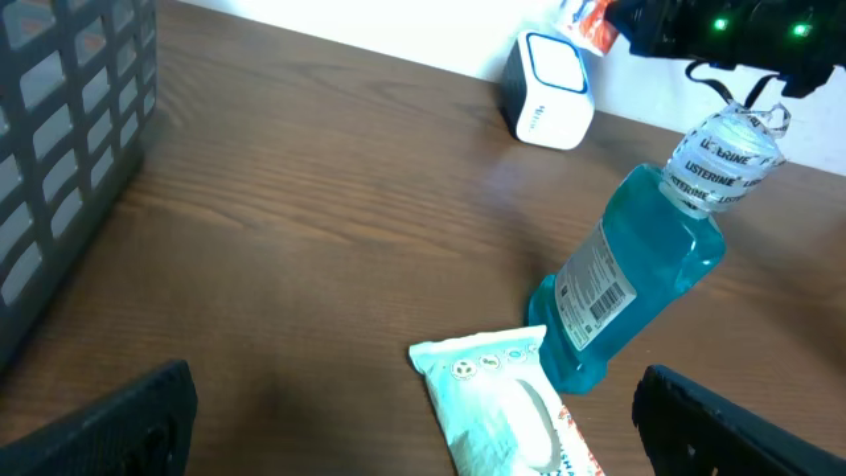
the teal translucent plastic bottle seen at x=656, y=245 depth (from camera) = 20.9 cm
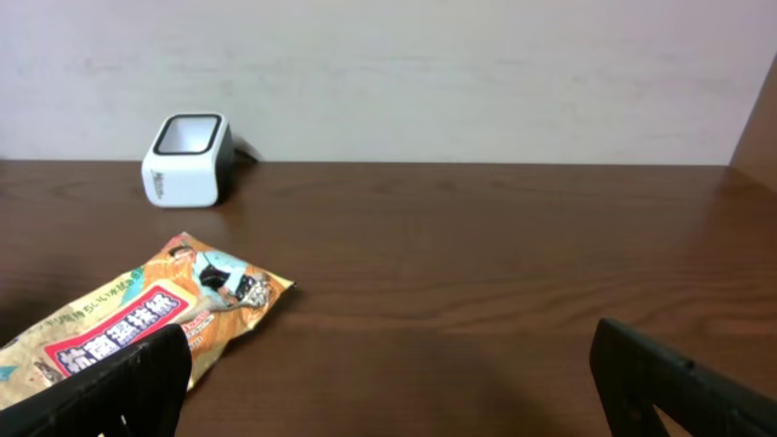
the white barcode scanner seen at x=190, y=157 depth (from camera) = 45.7 cm
